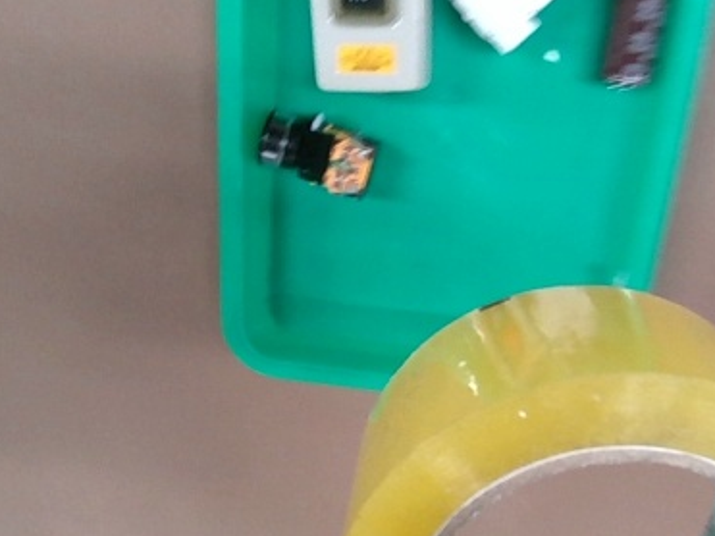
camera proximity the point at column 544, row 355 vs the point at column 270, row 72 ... The point at column 544, row 355
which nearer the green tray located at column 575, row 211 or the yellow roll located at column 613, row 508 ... The green tray
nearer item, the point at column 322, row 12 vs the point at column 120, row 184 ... The point at column 322, row 12
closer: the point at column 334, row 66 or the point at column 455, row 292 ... The point at column 334, row 66
